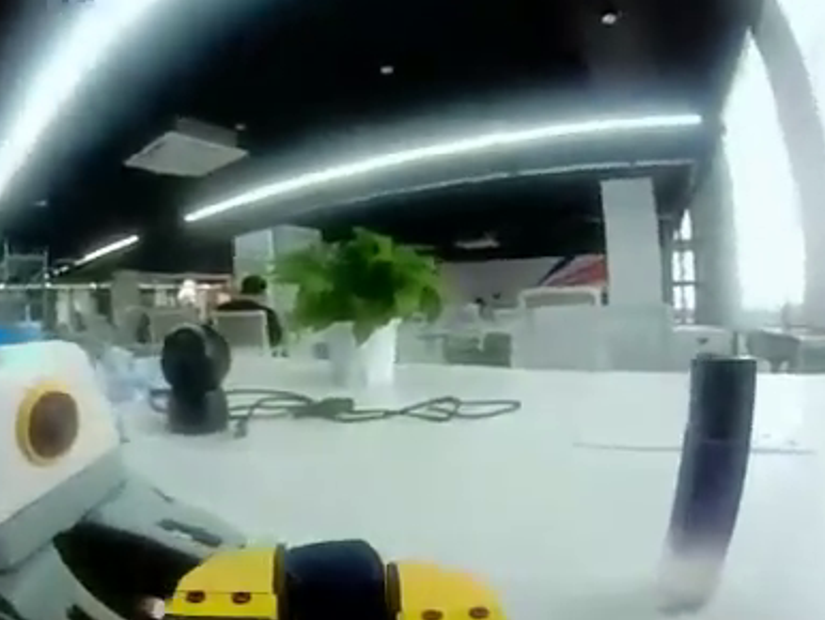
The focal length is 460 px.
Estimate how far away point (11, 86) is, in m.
2.142
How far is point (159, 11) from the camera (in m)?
1.935
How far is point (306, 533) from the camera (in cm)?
28.6
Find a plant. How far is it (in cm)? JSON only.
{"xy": [366, 281], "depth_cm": 85.0}
